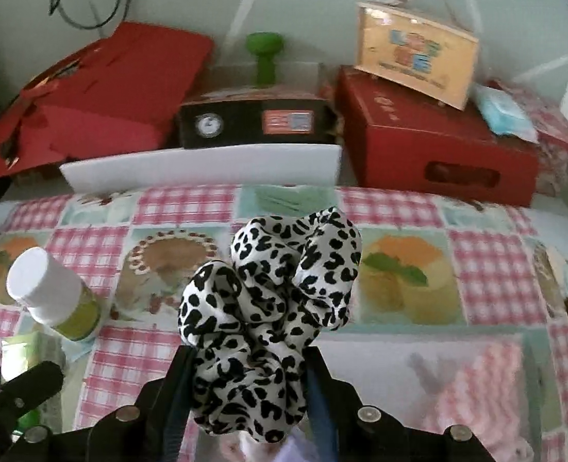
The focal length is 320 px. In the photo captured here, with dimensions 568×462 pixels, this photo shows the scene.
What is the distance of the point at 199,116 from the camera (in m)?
0.356

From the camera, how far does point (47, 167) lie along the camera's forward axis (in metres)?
0.527

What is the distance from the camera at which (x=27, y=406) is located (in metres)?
0.097

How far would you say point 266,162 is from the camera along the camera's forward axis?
0.392 meters

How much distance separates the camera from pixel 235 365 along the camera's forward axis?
10.0 cm

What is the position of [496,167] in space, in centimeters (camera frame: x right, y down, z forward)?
(34.1, -11.1, 41.9)

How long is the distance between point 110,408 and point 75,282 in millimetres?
117

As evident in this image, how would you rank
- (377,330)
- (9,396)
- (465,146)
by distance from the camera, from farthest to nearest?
(465,146), (377,330), (9,396)

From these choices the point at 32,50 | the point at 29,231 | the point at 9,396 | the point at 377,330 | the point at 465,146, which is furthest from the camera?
the point at 32,50

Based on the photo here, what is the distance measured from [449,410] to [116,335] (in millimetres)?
296

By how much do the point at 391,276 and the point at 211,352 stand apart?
0.779 ft

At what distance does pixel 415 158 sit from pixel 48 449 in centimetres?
47.2

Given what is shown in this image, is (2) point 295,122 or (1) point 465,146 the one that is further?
(1) point 465,146

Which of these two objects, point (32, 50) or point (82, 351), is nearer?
point (82, 351)

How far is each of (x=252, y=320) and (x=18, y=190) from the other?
0.749 metres

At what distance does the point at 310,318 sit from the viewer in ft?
0.355

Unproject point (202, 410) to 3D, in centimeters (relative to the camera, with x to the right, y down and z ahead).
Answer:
(-2.7, 6.3, 9.6)

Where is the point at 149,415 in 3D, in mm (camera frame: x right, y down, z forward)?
(-36, 49, 69)

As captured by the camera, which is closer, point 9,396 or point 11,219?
point 9,396

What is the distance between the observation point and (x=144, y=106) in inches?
14.34

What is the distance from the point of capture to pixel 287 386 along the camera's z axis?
0.335 feet

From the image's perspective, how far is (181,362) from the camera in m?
0.097

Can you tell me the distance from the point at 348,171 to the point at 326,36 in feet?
0.922
